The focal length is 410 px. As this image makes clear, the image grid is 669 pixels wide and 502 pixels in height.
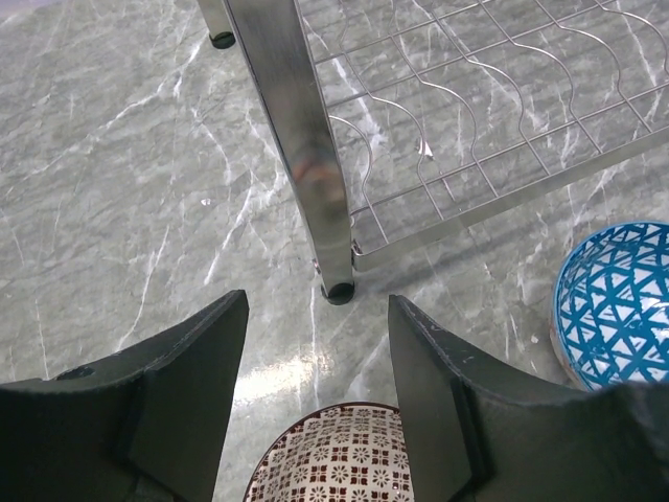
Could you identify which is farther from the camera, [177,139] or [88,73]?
[88,73]

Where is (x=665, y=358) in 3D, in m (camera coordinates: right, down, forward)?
(0.204, 0.064, 0.249)

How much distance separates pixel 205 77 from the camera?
0.361 metres

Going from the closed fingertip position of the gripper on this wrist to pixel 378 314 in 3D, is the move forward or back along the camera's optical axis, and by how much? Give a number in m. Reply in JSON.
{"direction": "forward", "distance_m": 0.132}

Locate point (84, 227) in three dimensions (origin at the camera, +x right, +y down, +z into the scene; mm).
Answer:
(-195, -21, 317)

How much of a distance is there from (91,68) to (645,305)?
48.3cm

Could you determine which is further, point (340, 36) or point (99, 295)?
point (340, 36)

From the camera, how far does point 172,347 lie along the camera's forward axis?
0.300ft

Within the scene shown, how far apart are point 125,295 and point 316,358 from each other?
0.147 meters

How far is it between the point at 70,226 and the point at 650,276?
0.414 metres

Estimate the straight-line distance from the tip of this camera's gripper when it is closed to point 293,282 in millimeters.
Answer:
145

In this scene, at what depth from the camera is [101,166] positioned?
336 mm

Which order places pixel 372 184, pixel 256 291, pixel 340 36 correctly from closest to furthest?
pixel 256 291 < pixel 372 184 < pixel 340 36

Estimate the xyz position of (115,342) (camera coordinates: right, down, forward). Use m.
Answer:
(-0.153, 0.062, 0.285)

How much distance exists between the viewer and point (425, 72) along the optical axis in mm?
349

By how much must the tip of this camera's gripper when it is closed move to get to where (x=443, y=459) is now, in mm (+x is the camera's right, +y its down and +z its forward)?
(26, 21, -74)

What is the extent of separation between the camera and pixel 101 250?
31.0 cm

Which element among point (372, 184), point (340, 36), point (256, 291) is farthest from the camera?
point (340, 36)

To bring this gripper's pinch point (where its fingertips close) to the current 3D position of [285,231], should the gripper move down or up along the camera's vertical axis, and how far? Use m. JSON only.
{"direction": "up", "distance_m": 0.034}

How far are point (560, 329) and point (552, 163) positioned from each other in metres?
0.154

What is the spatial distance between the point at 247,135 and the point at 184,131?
5.5cm

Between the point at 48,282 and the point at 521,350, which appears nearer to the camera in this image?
the point at 521,350

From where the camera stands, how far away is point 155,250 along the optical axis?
307 millimetres

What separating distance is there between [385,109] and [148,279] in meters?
0.230

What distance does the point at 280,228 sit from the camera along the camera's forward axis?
307 mm

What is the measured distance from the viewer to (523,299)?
0.915ft

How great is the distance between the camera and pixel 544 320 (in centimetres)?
27.4
